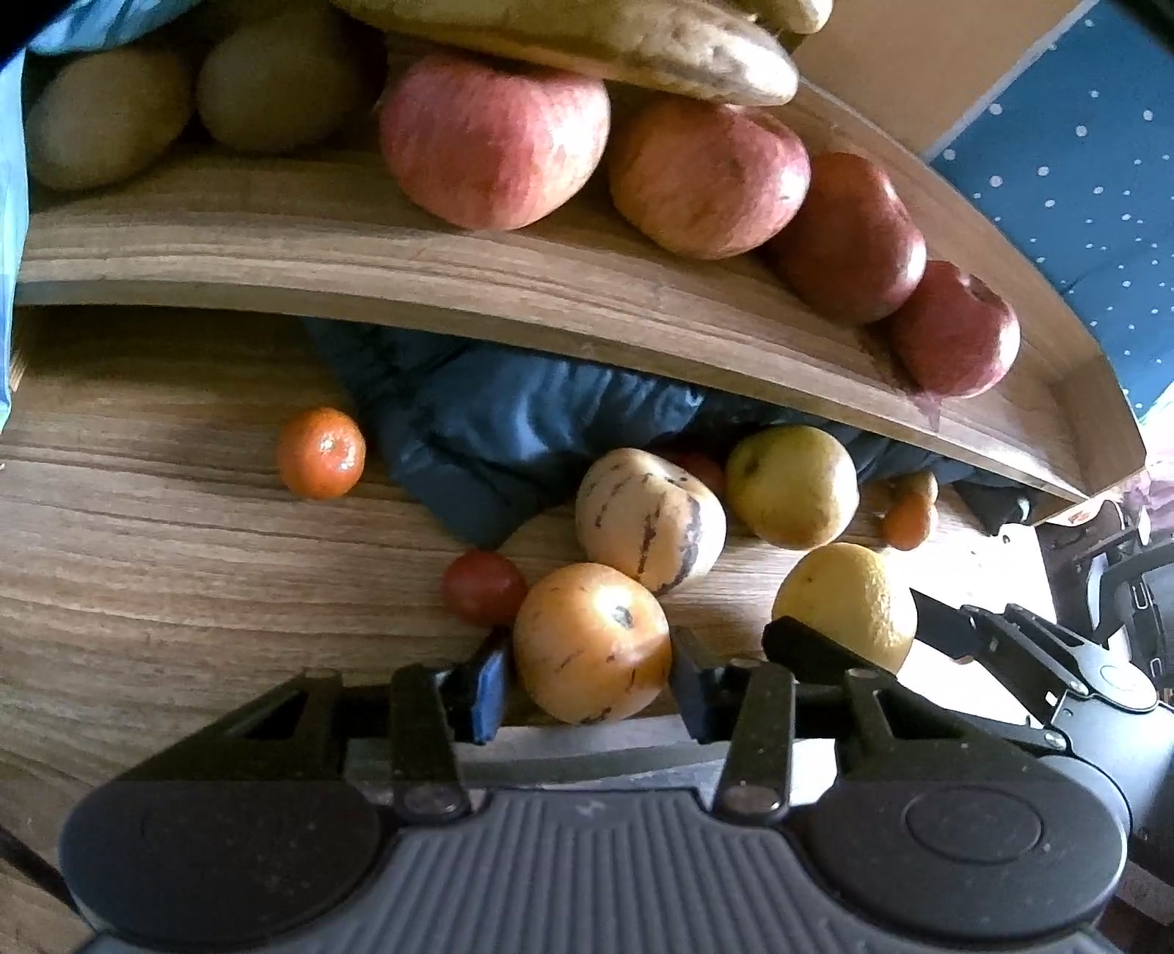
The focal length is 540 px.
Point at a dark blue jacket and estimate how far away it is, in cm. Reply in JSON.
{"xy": [513, 434], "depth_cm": 16.7}
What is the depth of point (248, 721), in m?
0.069
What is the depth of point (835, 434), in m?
0.225
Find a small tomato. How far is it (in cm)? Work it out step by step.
Position in the image: (483, 585)
Edges: (466, 622), (500, 554)
Size in the image = sqrt((500 - 466)**2 + (622 - 554)**2) = 76 px
Actual size ~ 2.4 cm
Depth = focal length * actual size / size in the image = 540 * 2.4 / 76 = 17.1 cm
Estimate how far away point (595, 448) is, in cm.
19.1
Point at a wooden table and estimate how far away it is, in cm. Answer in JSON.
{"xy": [147, 587], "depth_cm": 12.9}
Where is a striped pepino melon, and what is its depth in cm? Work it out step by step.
Position in the image: (650, 517)
Edges: (580, 485), (718, 557)
Size in the image = sqrt((718 - 580)**2 + (557 - 485)**2) = 156 px
Actual size ~ 5.0 cm
Depth = focal length * actual size / size in the image = 540 * 5.0 / 156 = 17.3 cm
